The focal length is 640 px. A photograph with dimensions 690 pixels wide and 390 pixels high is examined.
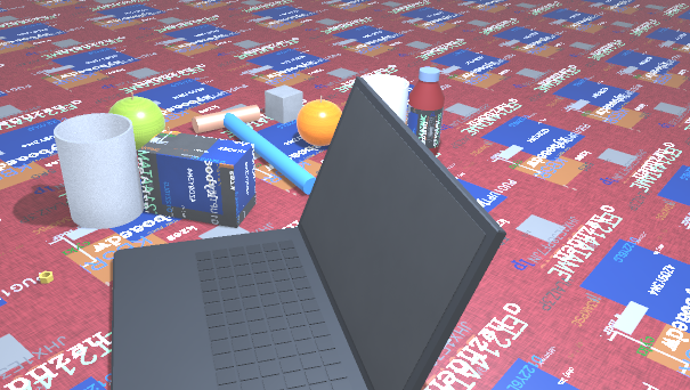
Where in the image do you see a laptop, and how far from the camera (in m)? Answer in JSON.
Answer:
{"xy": [297, 315], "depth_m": 0.638}

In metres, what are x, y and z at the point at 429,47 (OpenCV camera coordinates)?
(0.195, -0.340, 1.493)

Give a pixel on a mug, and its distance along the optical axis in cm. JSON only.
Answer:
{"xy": [99, 170], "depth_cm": 74.7}

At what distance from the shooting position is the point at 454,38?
1.566 m

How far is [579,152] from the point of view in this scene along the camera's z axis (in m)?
1.025

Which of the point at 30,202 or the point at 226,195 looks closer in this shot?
the point at 226,195

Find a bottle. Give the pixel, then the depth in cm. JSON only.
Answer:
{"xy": [427, 108], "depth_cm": 94.8}

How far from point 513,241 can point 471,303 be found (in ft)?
0.472

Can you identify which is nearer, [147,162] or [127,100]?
[147,162]

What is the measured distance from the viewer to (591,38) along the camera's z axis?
5.275 ft

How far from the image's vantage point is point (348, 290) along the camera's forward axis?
24.65 inches

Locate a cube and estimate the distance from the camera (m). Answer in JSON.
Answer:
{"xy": [283, 103], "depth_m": 1.063}

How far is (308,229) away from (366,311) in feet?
0.610

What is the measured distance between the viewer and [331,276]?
2.189 ft

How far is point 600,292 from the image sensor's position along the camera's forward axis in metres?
0.709

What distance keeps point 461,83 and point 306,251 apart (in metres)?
0.676

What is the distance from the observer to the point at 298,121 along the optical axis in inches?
38.89

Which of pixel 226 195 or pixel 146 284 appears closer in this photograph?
pixel 146 284

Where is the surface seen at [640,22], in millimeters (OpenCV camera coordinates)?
(803, -469, 1764)

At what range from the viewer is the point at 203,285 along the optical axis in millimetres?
673

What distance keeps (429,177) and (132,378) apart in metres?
0.310
